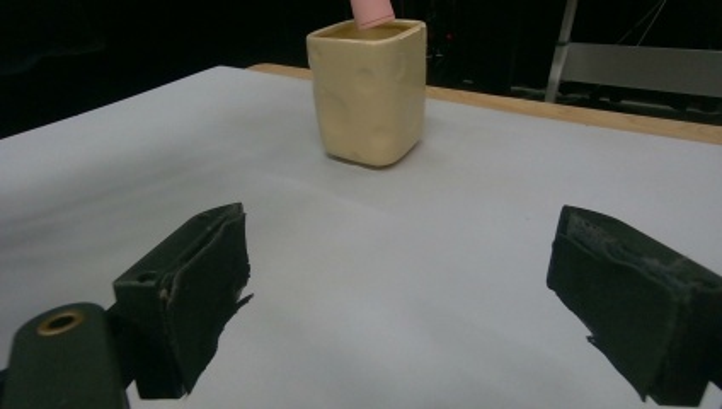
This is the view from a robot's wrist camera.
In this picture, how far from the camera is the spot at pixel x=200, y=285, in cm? 7.0
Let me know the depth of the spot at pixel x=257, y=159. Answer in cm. 37.2
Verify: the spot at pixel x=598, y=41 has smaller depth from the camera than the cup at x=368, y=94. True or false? false
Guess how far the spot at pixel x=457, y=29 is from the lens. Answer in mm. 1730
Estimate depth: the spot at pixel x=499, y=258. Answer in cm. 23.8
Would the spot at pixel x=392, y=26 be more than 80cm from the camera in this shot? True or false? false
